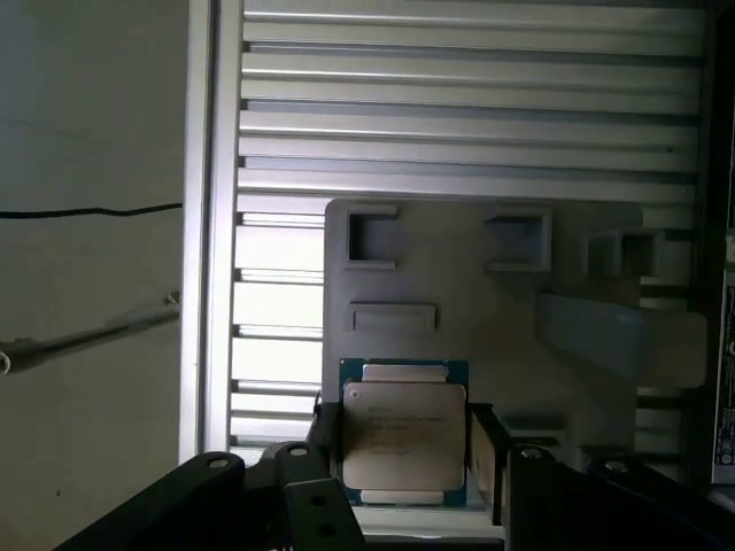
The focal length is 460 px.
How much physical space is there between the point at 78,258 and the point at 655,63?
128.6 cm

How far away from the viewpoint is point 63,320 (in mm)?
1177

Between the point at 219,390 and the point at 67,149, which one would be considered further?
the point at 67,149

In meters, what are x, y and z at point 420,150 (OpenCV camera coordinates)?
(0.036, -0.090, 0.314)

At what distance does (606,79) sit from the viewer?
0.310 meters

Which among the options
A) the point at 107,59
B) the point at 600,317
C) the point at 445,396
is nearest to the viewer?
the point at 445,396

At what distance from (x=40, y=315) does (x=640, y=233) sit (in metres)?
1.373

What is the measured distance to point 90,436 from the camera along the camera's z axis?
1.191 meters

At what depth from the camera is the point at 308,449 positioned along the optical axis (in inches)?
4.67

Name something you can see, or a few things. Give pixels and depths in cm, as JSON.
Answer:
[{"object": "grey tray", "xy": [459, 293], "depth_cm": 31.0}, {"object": "cpu", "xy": [404, 436], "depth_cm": 15.5}]

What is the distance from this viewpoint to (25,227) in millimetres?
1169

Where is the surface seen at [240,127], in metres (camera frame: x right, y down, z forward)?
(-0.089, -0.107, 0.315)

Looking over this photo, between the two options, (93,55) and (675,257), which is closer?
(675,257)

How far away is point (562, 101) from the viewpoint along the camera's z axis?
0.311m

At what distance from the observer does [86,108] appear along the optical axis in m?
1.154

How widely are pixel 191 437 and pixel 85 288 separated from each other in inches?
41.38

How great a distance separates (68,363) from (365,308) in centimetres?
119.9

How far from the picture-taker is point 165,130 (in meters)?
1.150
